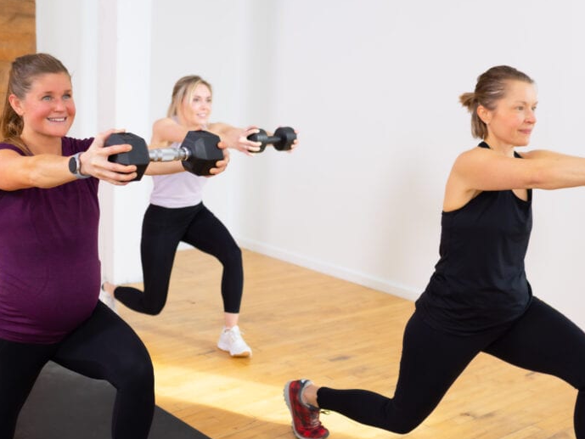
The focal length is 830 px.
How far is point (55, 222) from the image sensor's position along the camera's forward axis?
197 cm

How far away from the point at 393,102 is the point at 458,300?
2.63 meters

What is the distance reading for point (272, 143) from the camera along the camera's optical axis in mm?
2335

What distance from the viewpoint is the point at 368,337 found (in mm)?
3883

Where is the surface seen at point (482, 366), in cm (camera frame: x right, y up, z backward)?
(83, -64, -355)

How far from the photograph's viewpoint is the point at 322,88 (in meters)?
5.07

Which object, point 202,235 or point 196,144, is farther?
point 202,235

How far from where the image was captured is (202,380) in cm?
322

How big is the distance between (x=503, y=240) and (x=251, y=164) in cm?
370

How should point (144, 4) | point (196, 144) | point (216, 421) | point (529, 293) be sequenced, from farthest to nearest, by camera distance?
point (144, 4) → point (216, 421) → point (529, 293) → point (196, 144)

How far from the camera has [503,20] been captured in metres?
4.00

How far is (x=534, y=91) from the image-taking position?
2.18m

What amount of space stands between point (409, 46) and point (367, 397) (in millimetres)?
2601

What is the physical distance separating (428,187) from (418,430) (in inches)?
71.8

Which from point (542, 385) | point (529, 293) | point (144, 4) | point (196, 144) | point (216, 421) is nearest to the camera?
point (196, 144)

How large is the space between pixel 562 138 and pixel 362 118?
135 cm

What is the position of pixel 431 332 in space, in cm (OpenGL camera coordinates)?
(37, -30, -215)

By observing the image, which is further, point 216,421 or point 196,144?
point 216,421

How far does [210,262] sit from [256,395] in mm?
2237

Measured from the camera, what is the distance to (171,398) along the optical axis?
3.03 m

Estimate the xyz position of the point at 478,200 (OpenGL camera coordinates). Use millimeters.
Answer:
(477, 48, -2108)

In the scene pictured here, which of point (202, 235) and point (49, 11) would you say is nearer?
point (202, 235)

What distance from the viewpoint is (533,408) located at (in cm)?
309
